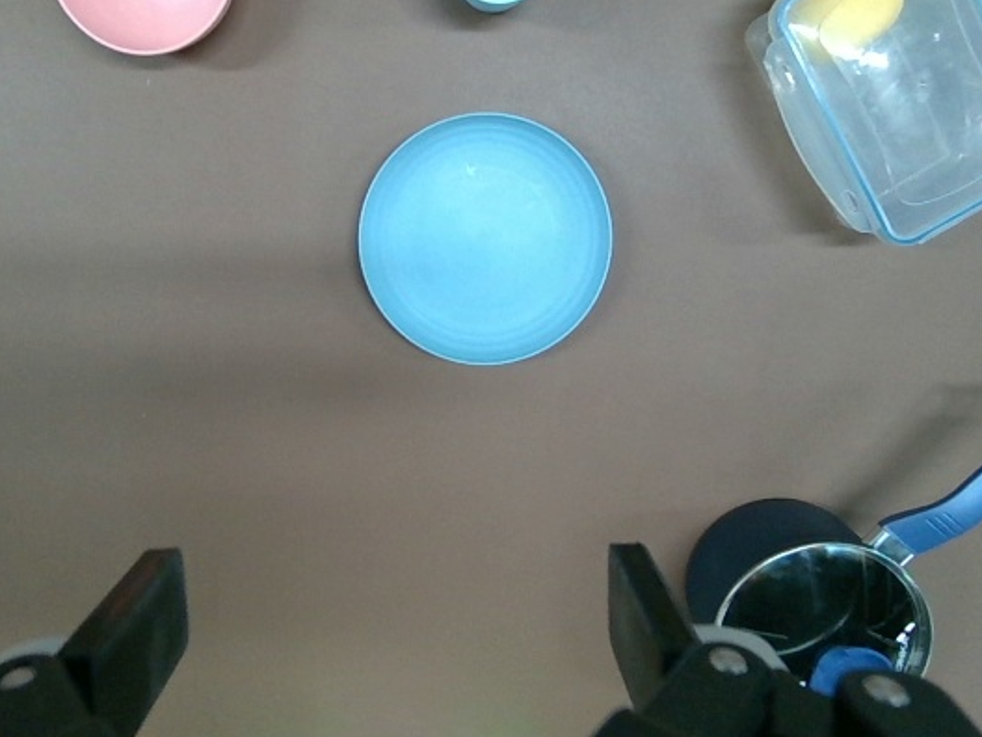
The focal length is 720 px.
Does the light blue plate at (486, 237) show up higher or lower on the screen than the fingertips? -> higher
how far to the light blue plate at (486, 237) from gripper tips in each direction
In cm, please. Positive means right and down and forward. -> [+4.7, -5.6, +43.3]
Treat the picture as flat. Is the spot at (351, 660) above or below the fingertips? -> below
